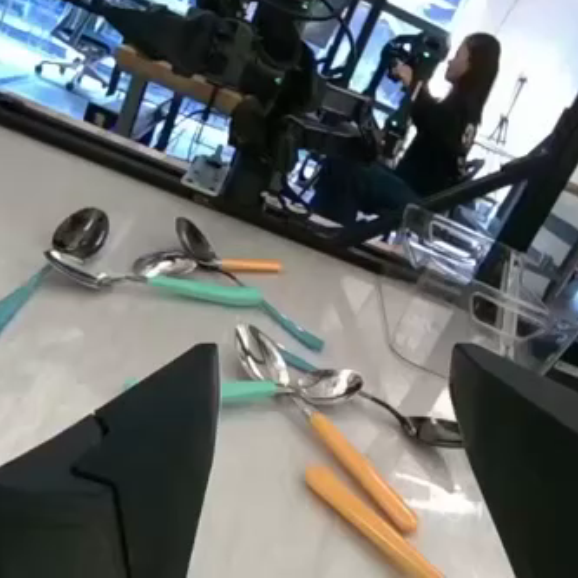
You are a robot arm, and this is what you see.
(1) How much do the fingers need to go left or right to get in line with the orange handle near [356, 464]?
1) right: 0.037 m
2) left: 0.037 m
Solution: 1
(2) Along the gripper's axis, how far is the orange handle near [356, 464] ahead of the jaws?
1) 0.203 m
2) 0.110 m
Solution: 1
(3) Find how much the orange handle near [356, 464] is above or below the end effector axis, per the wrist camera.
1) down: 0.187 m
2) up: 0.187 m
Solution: 1
